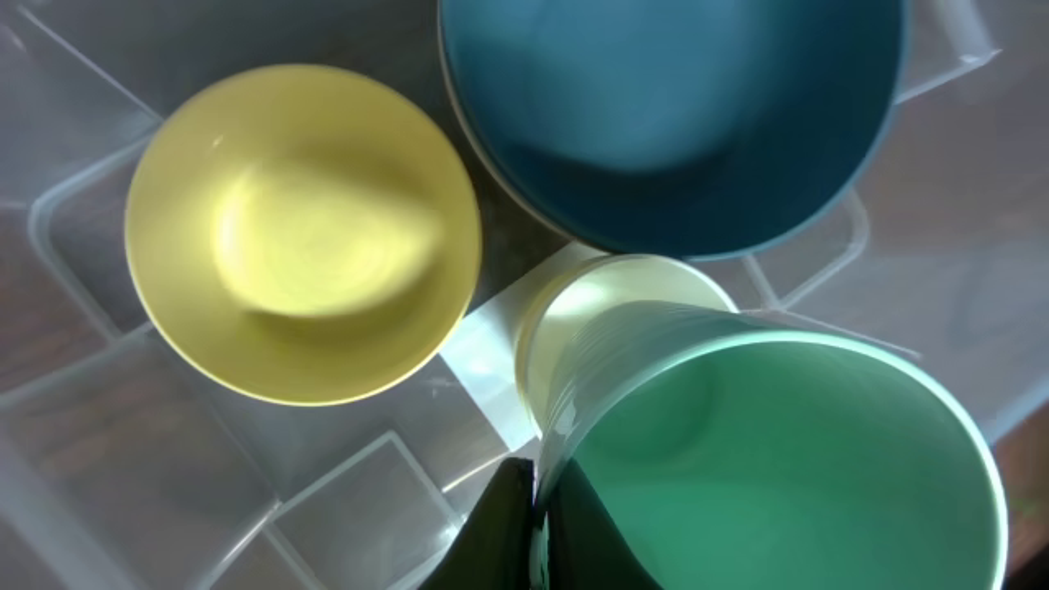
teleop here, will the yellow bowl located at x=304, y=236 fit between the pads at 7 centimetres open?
no
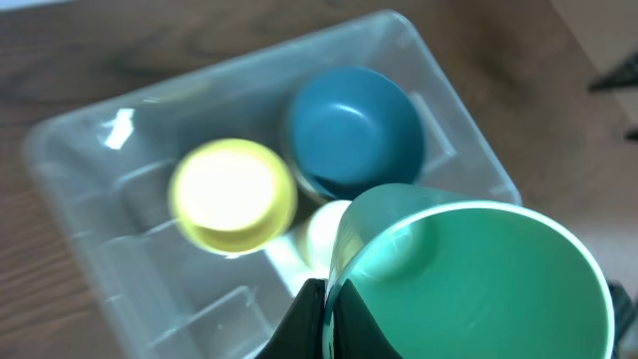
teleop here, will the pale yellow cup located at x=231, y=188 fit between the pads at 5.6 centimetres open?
no
